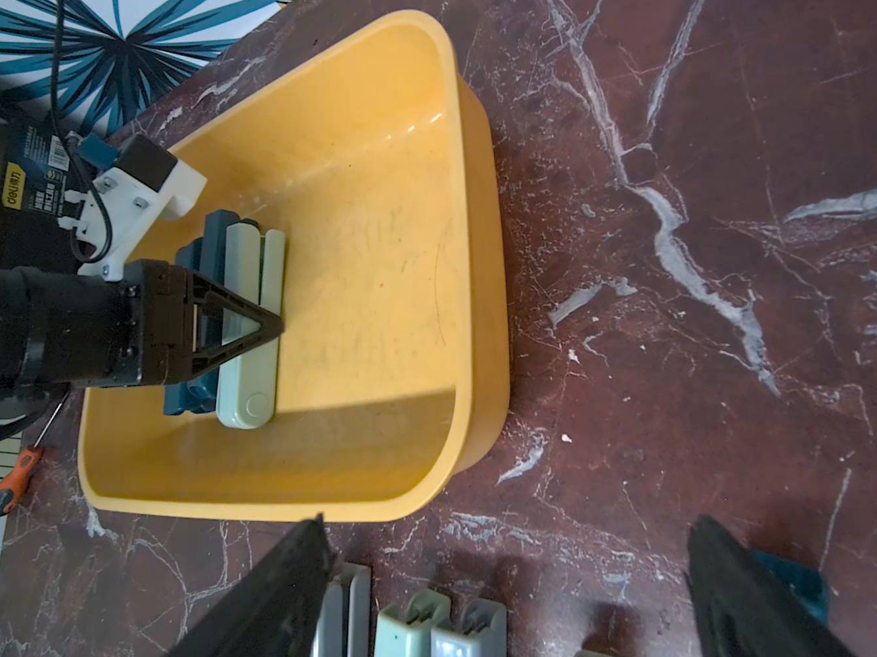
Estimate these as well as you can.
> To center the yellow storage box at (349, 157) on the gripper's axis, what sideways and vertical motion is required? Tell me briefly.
I'd say 123 millimeters to the left and 19 millimeters up.
